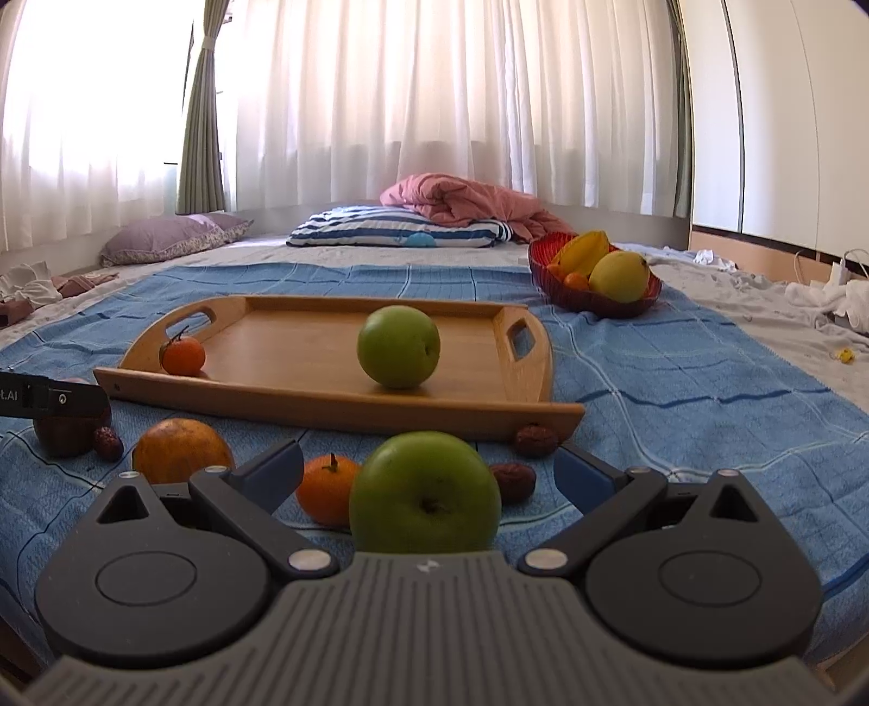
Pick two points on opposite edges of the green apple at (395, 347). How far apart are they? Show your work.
Physical size: about 5.7 cm
Edges: (357, 347), (440, 347)
Size in the image = 440 - 357 = 83 px
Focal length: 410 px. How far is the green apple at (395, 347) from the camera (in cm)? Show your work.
Depth = focal length * physical size / size in the image = 410 * 5.7 / 83 = 28.2 cm
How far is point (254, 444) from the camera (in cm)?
22.7
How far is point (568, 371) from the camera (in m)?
0.325
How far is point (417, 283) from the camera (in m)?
0.652
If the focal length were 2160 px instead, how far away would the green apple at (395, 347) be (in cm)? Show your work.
Depth = focal length * physical size / size in the image = 2160 * 5.7 / 83 = 148.3 cm
